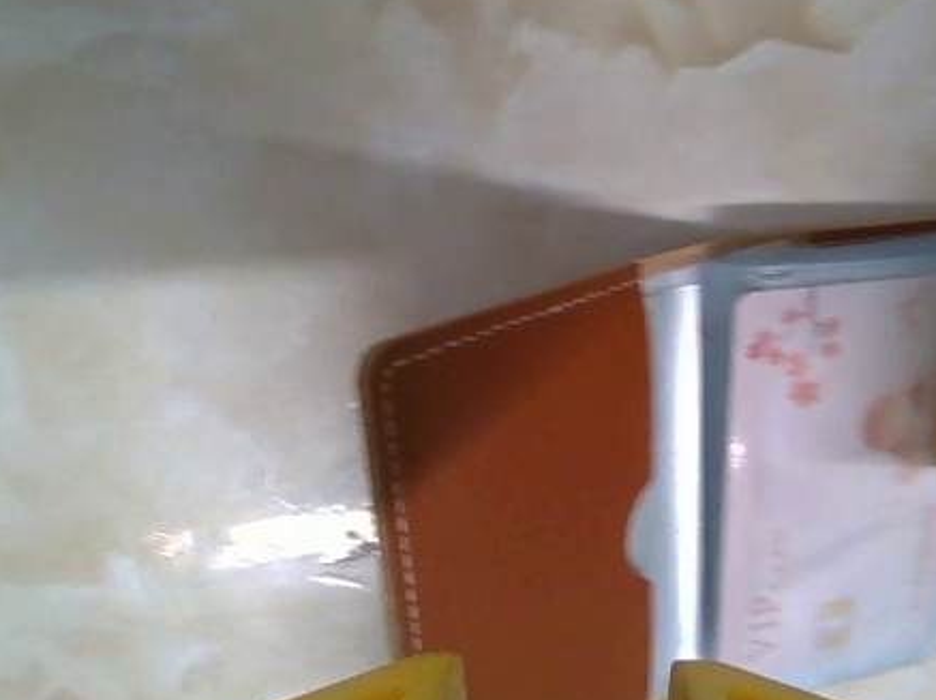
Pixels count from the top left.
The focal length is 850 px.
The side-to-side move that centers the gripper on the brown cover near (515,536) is 0.010 m left.
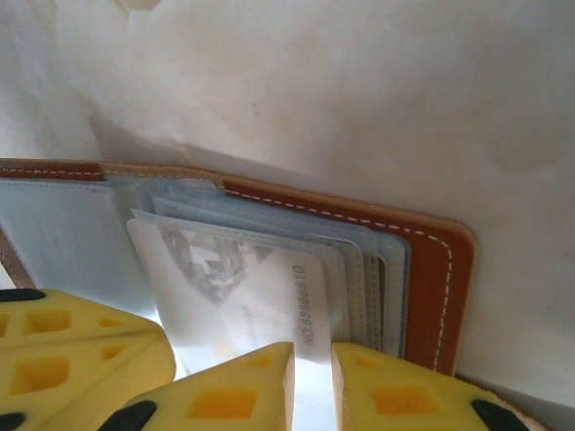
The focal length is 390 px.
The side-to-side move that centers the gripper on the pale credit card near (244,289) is 0.017 m left.
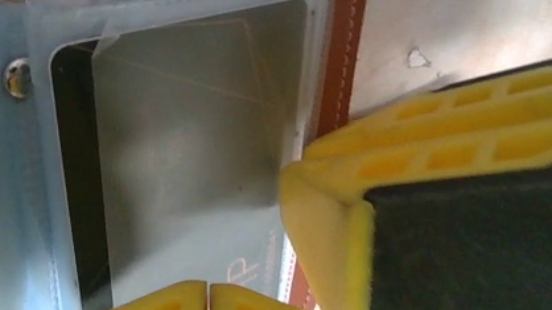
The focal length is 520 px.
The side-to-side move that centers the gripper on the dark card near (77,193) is 0.023 m left.
